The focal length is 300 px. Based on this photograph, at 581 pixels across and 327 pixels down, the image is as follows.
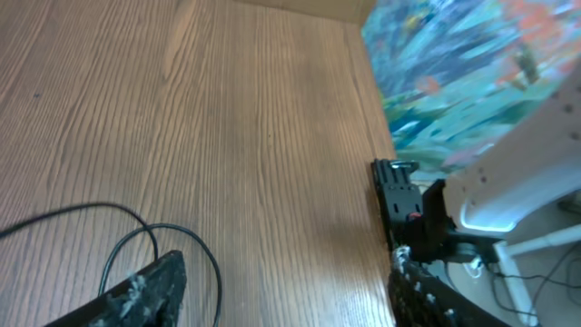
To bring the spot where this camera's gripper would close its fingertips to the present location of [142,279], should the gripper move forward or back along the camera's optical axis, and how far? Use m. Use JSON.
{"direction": "back", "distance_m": 0.025}

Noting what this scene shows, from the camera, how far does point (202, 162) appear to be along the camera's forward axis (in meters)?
0.45

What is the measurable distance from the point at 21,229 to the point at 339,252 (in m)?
0.41

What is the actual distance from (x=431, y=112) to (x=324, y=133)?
0.78 meters

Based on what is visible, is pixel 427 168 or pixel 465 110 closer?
pixel 465 110

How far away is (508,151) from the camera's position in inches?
9.04

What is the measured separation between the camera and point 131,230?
1.254ft

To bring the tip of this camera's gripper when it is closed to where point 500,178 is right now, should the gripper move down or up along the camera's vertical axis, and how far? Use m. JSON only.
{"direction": "up", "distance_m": 0.022}

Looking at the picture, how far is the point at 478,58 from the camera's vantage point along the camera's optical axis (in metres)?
0.90

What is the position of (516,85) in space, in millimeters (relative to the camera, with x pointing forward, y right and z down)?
(1035, 799, -277)

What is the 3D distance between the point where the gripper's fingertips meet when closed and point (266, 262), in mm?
328

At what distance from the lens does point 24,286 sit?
1.075 feet

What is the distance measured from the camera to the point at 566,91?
18.4 cm

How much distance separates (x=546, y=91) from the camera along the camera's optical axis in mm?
1075

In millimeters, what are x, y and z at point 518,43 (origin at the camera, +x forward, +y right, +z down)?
(863, 672, -357)

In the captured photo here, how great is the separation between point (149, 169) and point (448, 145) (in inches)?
53.30

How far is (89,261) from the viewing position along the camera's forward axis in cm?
35.4

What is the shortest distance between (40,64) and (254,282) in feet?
1.57

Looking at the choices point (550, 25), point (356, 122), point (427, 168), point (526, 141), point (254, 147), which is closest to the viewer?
point (526, 141)

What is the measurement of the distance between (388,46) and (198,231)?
0.73 m

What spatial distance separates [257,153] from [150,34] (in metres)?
0.32

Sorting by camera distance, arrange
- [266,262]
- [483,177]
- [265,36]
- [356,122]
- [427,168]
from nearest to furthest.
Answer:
1. [483,177]
2. [266,262]
3. [356,122]
4. [265,36]
5. [427,168]

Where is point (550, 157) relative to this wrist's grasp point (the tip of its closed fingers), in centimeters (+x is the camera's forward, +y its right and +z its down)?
(10.1, 17.5, -3.8)

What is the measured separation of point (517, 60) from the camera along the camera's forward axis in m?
0.92

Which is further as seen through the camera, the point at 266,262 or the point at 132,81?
the point at 132,81

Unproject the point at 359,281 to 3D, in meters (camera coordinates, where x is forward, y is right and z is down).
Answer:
(0.426, 0.097, 0.170)

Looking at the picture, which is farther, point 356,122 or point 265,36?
point 265,36
